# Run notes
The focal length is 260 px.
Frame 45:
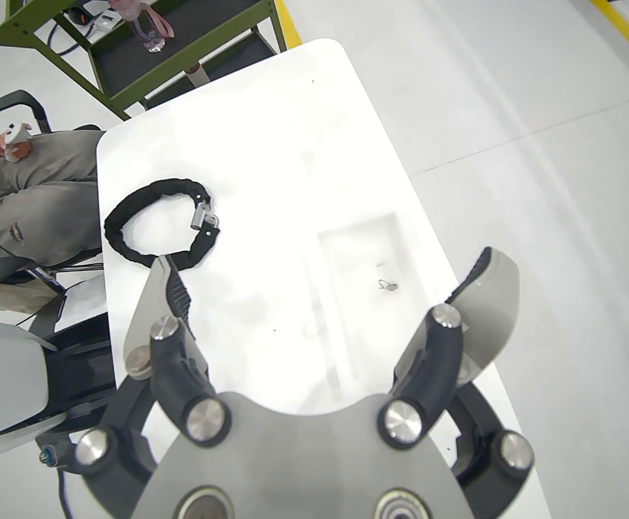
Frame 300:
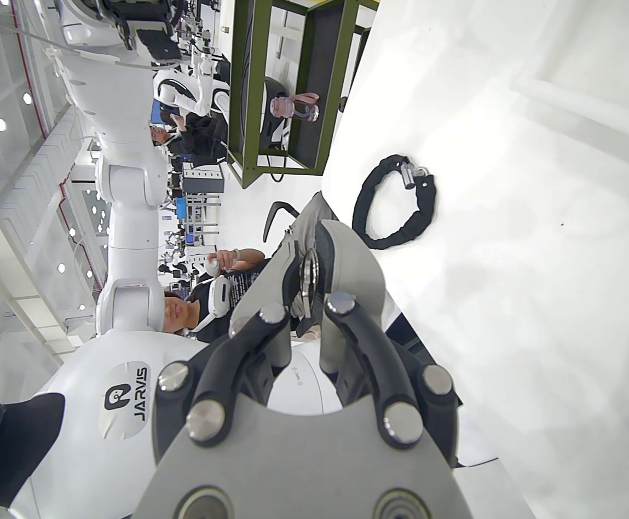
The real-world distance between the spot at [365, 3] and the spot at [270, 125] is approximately 165 cm.
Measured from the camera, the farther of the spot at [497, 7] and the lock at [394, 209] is the lock at [394, 209].
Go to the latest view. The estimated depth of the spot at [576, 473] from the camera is 29 cm.
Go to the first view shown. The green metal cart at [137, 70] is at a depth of 85 cm.
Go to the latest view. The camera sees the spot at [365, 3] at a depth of 89 cm.
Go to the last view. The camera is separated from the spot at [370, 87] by 56 cm.
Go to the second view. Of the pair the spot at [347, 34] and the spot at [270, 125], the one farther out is the spot at [270, 125].
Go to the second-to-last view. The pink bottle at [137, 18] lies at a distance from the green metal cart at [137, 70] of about 17 cm.
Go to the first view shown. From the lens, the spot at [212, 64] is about 116 cm away.
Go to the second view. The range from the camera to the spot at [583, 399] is 28 cm.
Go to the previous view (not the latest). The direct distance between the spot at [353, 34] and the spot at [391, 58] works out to 25 cm.
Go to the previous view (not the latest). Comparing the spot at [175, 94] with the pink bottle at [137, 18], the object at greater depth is the spot at [175, 94].
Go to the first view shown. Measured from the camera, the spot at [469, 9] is 115 cm away.
